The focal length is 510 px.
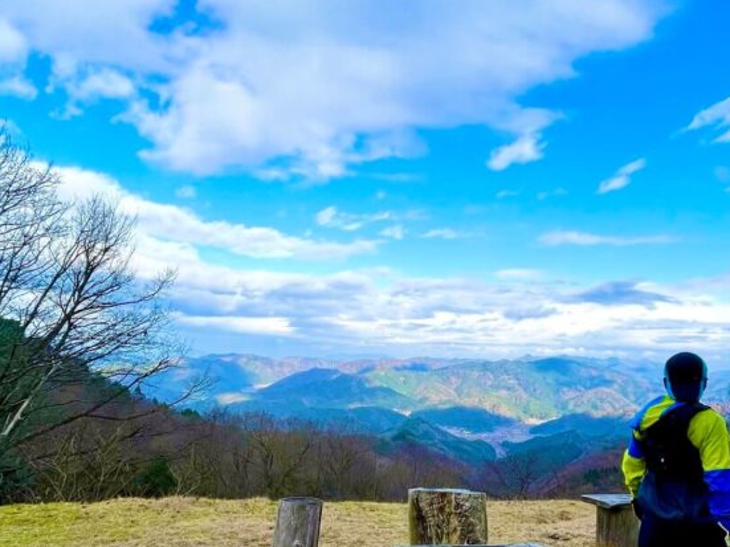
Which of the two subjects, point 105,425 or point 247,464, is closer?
point 105,425

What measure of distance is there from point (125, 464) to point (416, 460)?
157 ft

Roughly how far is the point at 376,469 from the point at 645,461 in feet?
144

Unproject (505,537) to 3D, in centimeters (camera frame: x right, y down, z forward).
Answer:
(208, 391, 677)

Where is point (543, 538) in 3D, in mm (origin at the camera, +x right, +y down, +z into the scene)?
(2530, 3768, 6454)

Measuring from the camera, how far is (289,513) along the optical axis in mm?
4638

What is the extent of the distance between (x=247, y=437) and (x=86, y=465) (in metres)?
19.6

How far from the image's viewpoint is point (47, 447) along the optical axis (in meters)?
15.9

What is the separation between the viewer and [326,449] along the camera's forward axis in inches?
1554

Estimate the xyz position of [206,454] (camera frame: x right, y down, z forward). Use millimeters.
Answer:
(-9267, 11114, 29525)

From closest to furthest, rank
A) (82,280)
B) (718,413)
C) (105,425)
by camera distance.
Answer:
(718,413) → (82,280) → (105,425)

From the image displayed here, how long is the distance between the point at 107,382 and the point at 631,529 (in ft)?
38.8

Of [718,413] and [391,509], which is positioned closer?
[718,413]

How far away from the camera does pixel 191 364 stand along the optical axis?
14.2 metres

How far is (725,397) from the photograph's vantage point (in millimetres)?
19197

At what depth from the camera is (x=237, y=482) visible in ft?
105

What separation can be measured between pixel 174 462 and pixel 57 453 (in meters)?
11.2

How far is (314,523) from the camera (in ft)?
15.2

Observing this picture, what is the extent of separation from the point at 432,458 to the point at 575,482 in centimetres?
2496

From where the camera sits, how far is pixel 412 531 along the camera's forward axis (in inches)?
196

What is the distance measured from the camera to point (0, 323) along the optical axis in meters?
12.6

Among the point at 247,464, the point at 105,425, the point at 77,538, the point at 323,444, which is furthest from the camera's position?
the point at 323,444

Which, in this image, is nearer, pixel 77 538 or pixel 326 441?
pixel 77 538
